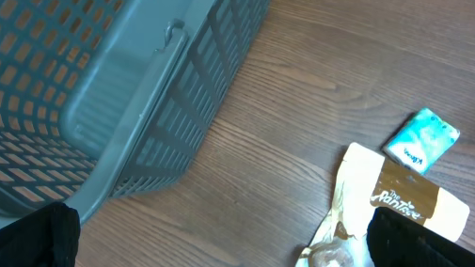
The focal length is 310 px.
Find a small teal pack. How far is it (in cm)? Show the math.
Location: (427, 135)
Edges: (401, 164), (441, 120)
Apparent size = √((441 - 401)² + (164 - 120)²) = 59 px
Actual size ≈ 7.5 cm
Distance = focal length × actual size / apparent size = 310 × 7.5 / 59 = 39.4 cm
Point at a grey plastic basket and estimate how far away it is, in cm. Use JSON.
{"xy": [86, 37], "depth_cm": 47.3}
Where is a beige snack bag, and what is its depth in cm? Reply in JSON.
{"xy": [376, 183], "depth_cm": 35.9}
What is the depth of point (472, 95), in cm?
40.9
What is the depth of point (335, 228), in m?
0.377
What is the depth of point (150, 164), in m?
0.278
